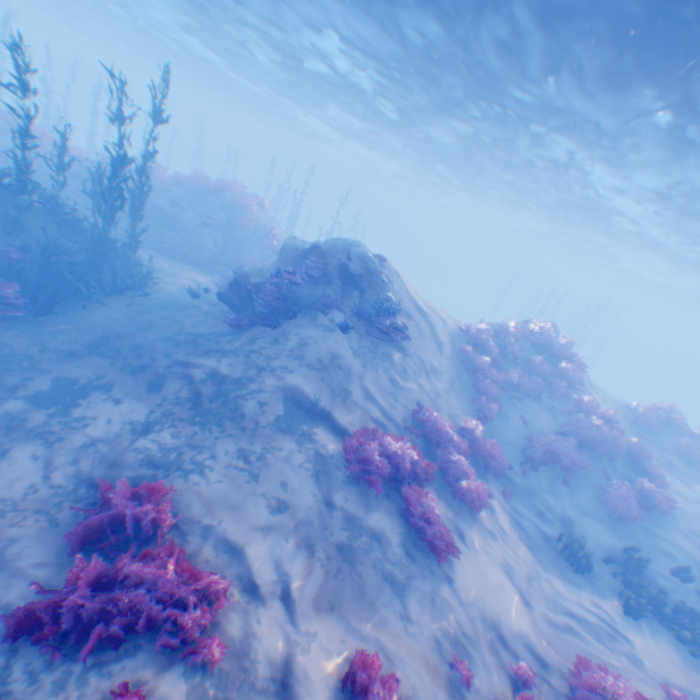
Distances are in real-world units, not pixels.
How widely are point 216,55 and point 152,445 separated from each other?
34233 mm

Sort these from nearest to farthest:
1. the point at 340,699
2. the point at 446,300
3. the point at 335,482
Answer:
1. the point at 340,699
2. the point at 335,482
3. the point at 446,300

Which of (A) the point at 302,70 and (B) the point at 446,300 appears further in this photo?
(B) the point at 446,300

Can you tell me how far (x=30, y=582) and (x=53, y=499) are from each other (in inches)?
64.1

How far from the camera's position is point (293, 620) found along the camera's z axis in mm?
5594

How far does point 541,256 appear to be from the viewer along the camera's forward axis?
71913 millimetres

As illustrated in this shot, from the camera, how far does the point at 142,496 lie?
21.5 ft

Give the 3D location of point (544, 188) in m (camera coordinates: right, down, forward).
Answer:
(14.48, -12.01, 27.25)

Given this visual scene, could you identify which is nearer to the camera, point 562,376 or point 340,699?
point 340,699

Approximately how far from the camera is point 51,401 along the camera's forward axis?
27.1 feet

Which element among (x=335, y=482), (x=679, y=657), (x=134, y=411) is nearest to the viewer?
(x=335, y=482)

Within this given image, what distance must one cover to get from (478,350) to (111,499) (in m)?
13.5

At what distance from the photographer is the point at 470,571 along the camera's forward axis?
7.91m

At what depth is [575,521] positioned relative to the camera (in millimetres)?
11975

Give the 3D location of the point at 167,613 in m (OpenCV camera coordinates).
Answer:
(-2.30, 3.32, 4.54)

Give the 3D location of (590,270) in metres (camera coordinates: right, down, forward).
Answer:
(40.25, -13.25, 61.05)

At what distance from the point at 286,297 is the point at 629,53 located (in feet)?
40.9

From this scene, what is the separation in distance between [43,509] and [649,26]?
1753 cm

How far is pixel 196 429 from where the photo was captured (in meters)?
8.15

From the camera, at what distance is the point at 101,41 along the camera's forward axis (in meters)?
44.9

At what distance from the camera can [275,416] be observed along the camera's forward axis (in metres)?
8.60

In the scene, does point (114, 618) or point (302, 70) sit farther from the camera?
point (302, 70)

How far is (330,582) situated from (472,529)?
438 cm
